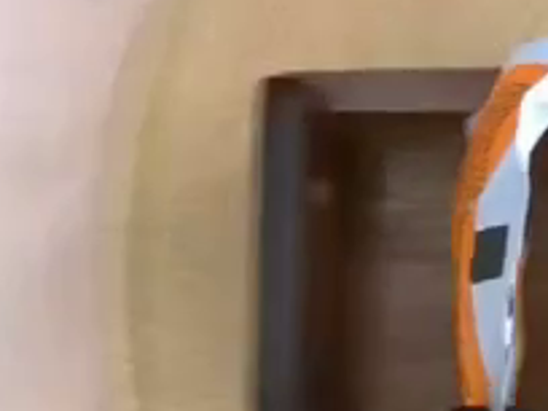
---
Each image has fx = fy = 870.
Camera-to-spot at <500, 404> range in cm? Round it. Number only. 10
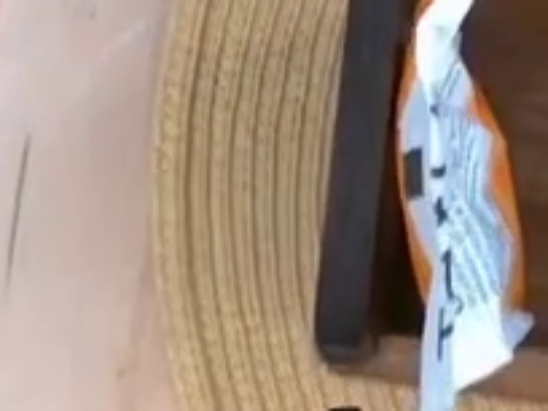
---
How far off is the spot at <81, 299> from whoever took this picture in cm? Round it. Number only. 22
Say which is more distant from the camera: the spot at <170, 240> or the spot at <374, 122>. spot at <170, 240>
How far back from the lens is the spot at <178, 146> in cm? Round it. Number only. 21
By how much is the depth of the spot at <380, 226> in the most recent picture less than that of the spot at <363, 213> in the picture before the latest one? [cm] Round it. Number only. 7
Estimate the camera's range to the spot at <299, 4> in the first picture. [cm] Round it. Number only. 22
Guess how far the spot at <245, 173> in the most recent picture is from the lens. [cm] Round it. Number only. 21
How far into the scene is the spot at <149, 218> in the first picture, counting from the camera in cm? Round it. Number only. 22
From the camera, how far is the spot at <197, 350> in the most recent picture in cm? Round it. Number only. 21
